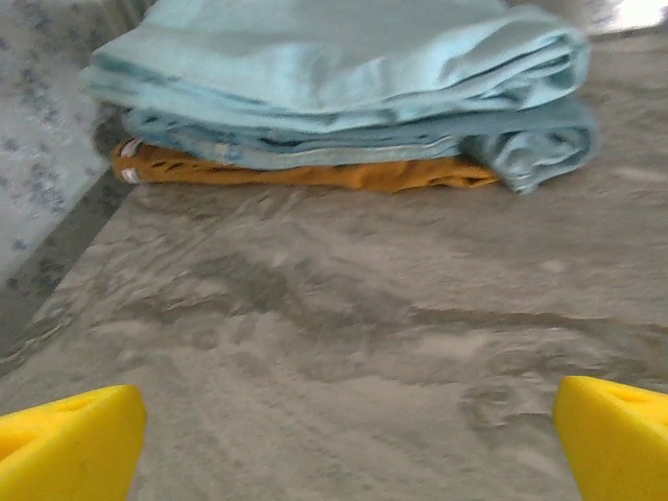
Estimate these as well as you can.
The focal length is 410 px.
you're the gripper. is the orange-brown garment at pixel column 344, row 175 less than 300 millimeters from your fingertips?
yep
